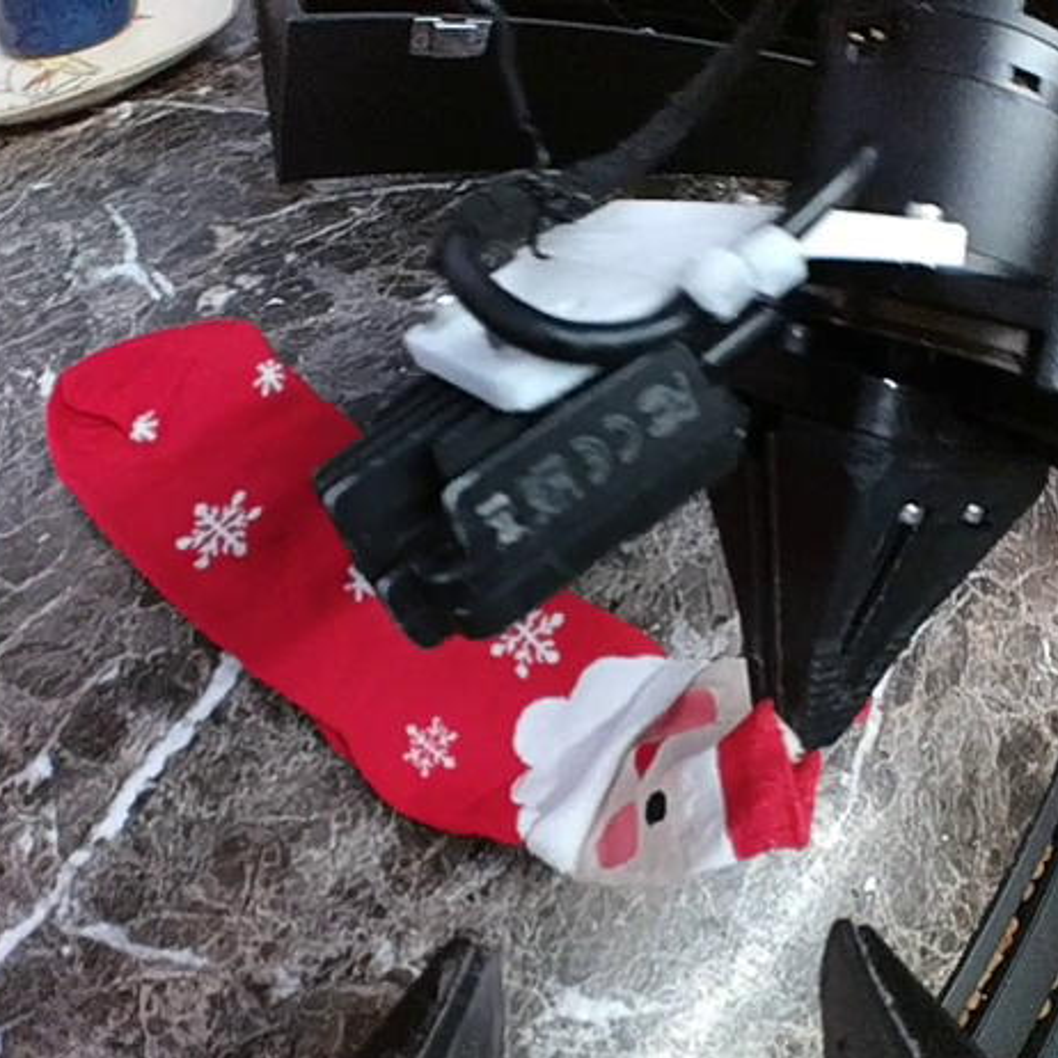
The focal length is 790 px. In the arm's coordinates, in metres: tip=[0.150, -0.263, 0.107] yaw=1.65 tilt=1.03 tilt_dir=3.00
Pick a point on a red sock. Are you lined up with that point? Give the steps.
Red sock: pixel (539, 733)
Spot straight below the gripper: (516, 979)
Error right in the image ≈ 0.002 m
Error up in the image ≈ 0.062 m
Image right, in the arm's axes = (cos(yaw), sin(yaw)) = (cos(1.65), sin(1.65)) = (-0.079, 0.997)
Image up, in the arm's axes = (-sin(yaw), cos(yaw)) = (-0.997, -0.079)
Move = error right × image right + error up × image up = 0.002 × (-0.079, 0.997) + 0.062 × (-0.997, -0.079) = (-0.062, -0.003) m
Target = tip + move = (0.150, -0.263) + (-0.062, -0.003) = (0.088, -0.266) m
Distance to move = √((-0.062)² + (-0.003)²) = 0.062 m
Lined up (within 0.02 m)? 0.062 ≥ 0.02, so no
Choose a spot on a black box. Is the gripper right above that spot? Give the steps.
Black box: pixel (376, 92)
Spot straight below the gripper: (516, 979)
Error right in the image ≈ -0.093 m
Error up in the image ≈ 0.289 m
Image right, in the arm's axes = (cos(yaw), sin(yaw)) = (cos(1.65), sin(1.65)) = (-0.079, 0.997)
Image up, in the arm's axes = (-sin(yaw), cos(yaw)) = (-0.997, -0.079)
Move = error right × image right + error up × image up = -0.093 × (-0.079, 0.997) + 0.289 × (-0.997, -0.079) = (-0.281, -0.116) m
Target = tip + move = (0.150, -0.263) + (-0.281, -0.116) = (-0.131, -0.379) m
Distance to move = √((-0.281)² + (-0.116)²) = 0.304 m
Lined up (within 0.02 m)? 0.304 ≥ 0.02, so no
